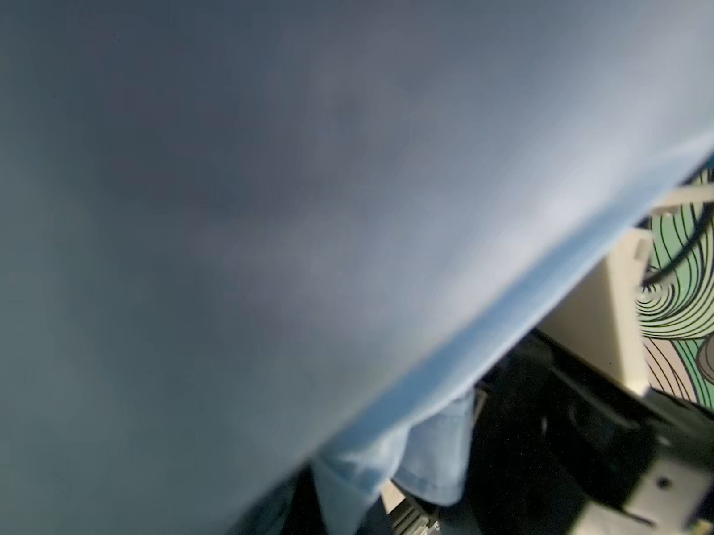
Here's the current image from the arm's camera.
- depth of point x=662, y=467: 6.5 centimetres
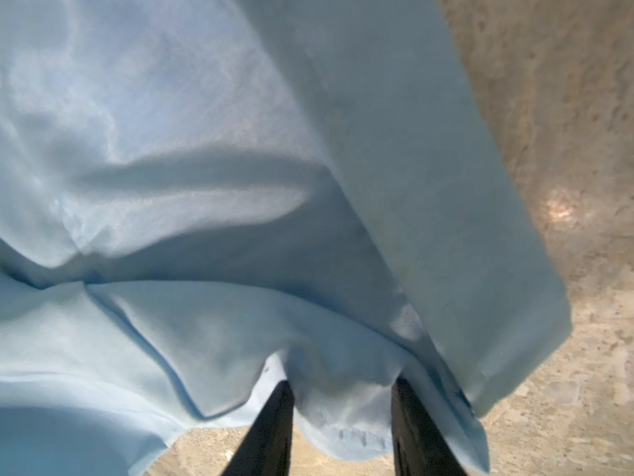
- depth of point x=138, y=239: 10.7 centimetres
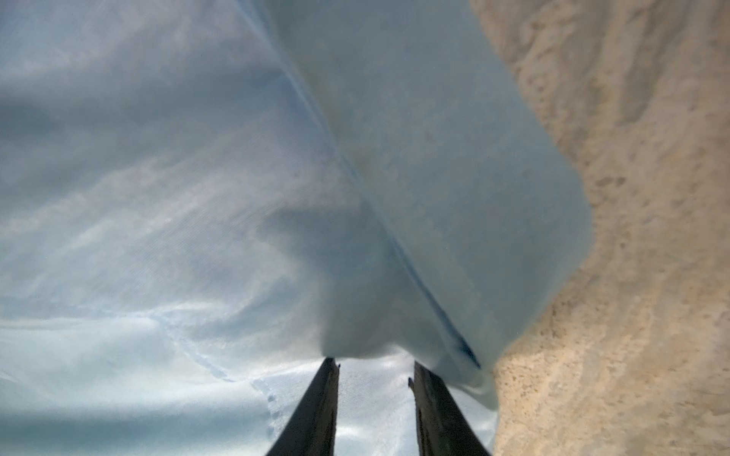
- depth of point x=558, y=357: 8.4 centimetres
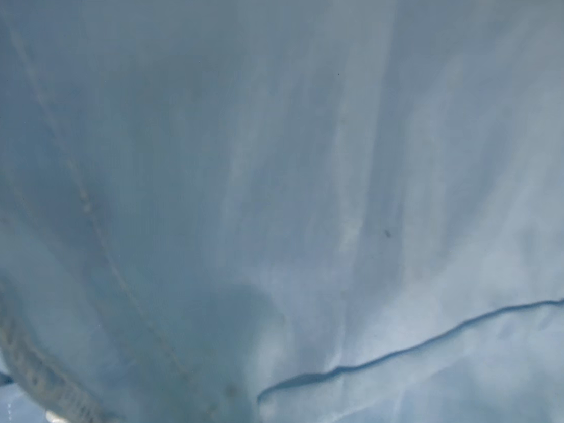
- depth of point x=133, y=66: 9.9 centimetres
